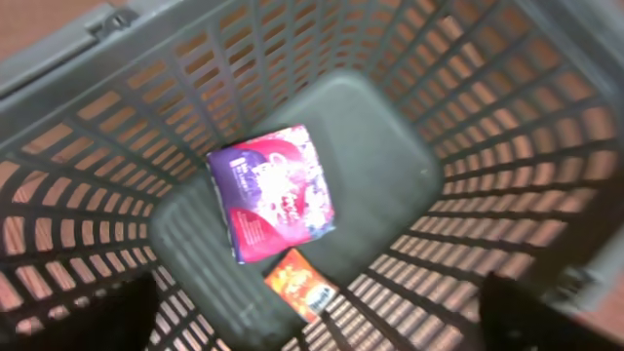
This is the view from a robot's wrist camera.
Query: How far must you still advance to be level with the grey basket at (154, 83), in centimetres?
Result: approx. 16.0 cm
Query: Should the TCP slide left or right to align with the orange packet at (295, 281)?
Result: left
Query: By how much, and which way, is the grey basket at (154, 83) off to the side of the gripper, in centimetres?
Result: left: 11.3 cm
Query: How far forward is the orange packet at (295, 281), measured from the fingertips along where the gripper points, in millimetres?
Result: approx. 205 mm
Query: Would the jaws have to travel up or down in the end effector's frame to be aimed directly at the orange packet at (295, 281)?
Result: down
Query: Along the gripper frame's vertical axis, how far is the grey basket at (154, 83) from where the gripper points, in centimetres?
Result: up: 3.3 cm
